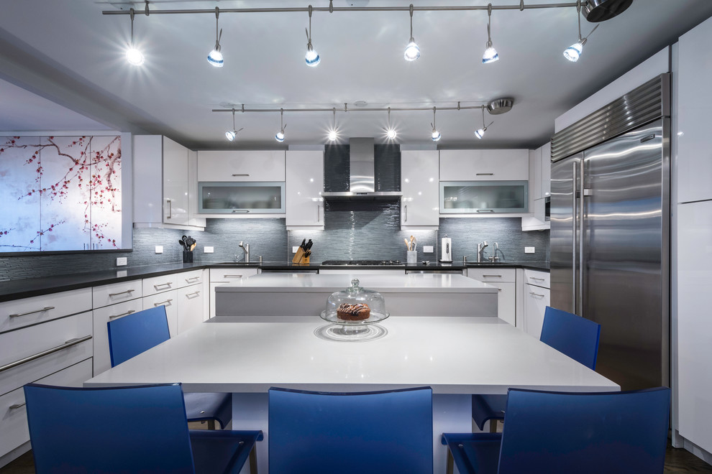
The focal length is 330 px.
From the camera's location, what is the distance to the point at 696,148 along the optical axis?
5.50 ft

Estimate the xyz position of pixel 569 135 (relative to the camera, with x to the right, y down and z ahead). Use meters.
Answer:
(1.74, -0.83, 2.68)

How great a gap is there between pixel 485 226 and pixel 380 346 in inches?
140

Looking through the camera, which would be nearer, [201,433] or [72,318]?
[201,433]

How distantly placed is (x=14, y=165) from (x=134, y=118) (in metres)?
1.55

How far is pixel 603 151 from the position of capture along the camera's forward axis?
2246 millimetres

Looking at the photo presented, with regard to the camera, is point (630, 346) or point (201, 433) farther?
point (630, 346)

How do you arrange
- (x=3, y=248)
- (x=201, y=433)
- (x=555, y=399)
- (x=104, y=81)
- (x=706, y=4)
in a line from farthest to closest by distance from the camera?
(x=3, y=248)
(x=104, y=81)
(x=706, y=4)
(x=201, y=433)
(x=555, y=399)

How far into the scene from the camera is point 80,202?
362 centimetres

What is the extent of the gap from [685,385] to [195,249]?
4.71 metres

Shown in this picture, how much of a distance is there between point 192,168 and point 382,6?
3.11 meters

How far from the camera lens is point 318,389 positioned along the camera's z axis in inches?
34.0

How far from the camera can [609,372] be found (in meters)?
2.21

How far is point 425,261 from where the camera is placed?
13.9ft

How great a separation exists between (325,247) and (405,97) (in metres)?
2.18

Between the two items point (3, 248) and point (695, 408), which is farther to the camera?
point (3, 248)

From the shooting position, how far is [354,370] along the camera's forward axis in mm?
940

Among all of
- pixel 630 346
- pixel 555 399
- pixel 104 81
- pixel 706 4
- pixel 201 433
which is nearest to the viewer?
pixel 555 399

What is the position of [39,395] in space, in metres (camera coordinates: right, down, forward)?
(-0.67, 0.33, 0.70)

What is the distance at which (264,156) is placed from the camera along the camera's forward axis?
13.1ft

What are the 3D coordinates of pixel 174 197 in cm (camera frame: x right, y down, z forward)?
(-197, -43, 358)

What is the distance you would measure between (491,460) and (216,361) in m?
0.87

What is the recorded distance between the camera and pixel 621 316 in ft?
6.88
